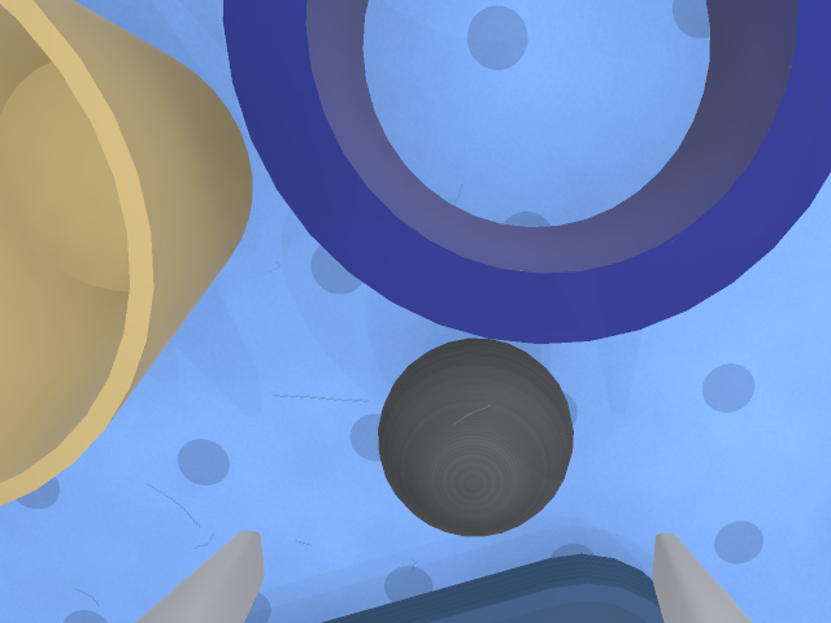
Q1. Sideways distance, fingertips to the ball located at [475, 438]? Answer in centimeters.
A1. right 0.5

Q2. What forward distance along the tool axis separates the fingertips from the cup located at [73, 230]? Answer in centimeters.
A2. 2.9

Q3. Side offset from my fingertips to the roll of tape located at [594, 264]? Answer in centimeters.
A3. right 2.6

